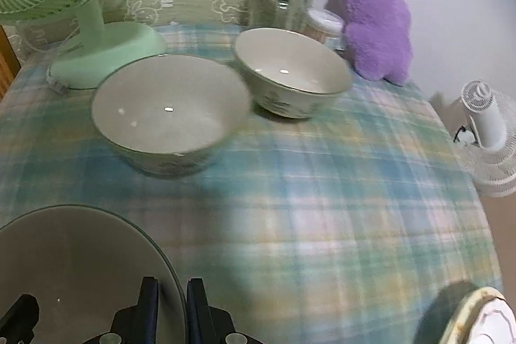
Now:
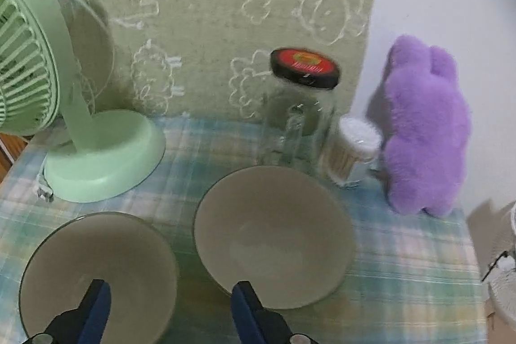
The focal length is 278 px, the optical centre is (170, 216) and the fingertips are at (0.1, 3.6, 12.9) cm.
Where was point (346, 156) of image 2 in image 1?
[318, 33]
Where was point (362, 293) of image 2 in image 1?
[360, 122]
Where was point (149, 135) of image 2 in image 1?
[151, 33]
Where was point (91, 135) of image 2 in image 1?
[102, 34]
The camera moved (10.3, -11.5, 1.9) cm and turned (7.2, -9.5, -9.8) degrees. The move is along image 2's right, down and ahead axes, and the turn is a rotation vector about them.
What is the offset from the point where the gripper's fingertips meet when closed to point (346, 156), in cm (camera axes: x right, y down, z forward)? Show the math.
Match in image 1: (318, 33)
Lens distortion: too large to triangulate
Depth by eye ≈ 26.0 cm
Right of the camera ≈ 19.7 cm
Down from the camera ≈ -6.7 cm
From the fingertips = (right, down, depth) - fingertips = (19.7, -6.7, 26.0) - (0.1, 3.6, 12.9) = (19.6, -10.3, 13.1) cm
Would the fingertips close on that exact spot? no
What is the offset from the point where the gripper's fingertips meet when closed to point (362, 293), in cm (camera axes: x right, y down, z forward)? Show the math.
Match in image 1: (360, 122)
Lens distortion: too large to triangulate
Depth by eye ≈ 21.7 cm
Right of the camera ≈ 18.9 cm
Down from the camera ≈ 7.5 cm
From the fingertips = (right, down, depth) - fingertips = (18.9, 7.5, 21.7) - (0.1, 3.6, 12.9) = (18.8, 3.9, 8.8) cm
Would the fingertips close on that exact spot? no
